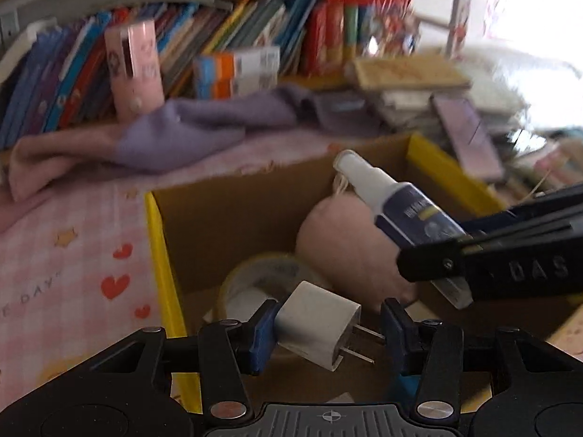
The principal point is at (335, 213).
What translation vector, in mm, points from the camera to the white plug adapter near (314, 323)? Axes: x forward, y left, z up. (130, 7, -39)
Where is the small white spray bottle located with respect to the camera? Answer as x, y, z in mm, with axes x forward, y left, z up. (187, -39, 2)
